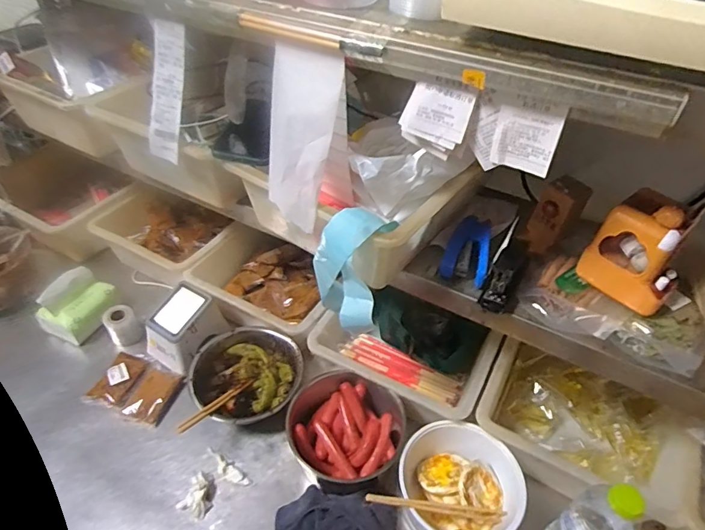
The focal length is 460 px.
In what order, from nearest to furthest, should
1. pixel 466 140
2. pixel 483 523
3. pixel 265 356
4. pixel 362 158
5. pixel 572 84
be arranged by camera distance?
pixel 572 84 < pixel 466 140 < pixel 362 158 < pixel 483 523 < pixel 265 356

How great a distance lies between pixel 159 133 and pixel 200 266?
12.80 inches

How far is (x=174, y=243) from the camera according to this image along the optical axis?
3.403ft

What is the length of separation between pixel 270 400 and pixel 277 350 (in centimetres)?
9.4

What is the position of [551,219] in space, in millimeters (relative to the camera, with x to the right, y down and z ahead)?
(259, -59, 595)

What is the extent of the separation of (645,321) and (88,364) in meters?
0.882

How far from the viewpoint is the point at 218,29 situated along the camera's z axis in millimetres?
495

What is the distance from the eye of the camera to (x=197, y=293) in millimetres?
827

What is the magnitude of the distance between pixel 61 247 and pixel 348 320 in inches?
31.00

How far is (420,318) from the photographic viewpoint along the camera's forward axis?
2.717 feet

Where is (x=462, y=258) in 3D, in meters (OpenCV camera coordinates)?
(0.141, -0.008, 0.590)

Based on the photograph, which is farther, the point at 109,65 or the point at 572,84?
the point at 109,65

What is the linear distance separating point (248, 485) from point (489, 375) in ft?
1.332

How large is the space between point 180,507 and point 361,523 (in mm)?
272

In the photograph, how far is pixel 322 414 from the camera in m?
0.735

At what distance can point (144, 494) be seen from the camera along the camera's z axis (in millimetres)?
685

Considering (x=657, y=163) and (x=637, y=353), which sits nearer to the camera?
(x=637, y=353)

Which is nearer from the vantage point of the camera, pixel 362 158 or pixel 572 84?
pixel 572 84

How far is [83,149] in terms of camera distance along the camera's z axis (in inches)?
32.97

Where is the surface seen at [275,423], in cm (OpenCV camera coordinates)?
(-12.4, 25.6, 74.1)

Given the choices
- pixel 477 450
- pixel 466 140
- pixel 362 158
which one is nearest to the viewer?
pixel 466 140

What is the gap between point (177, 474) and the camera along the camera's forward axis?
2.308ft

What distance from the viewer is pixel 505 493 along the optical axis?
2.146 ft
